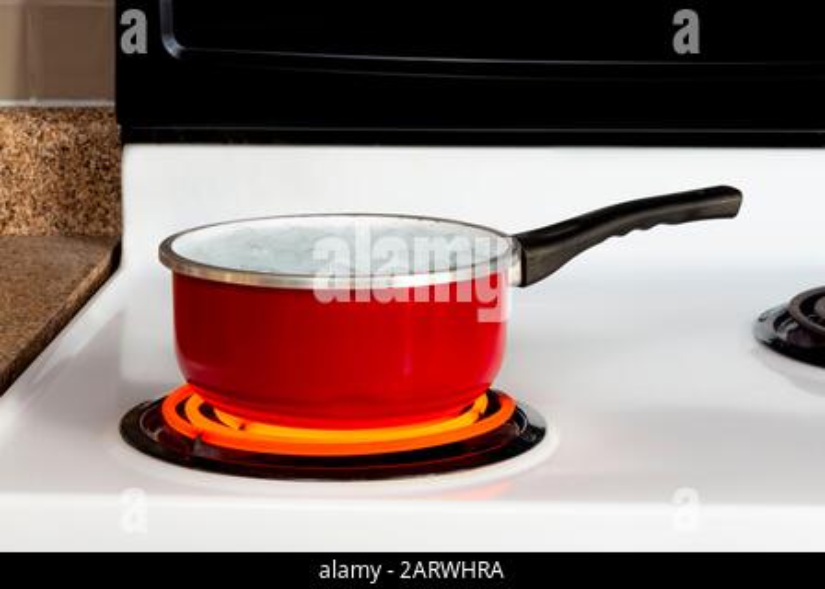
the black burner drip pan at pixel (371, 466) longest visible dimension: 8.9 inches
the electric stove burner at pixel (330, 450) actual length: 9.0 inches
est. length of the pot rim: 7.8 inches
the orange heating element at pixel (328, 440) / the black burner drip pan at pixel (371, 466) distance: 1.8 inches
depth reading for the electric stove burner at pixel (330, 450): 46.8 inches
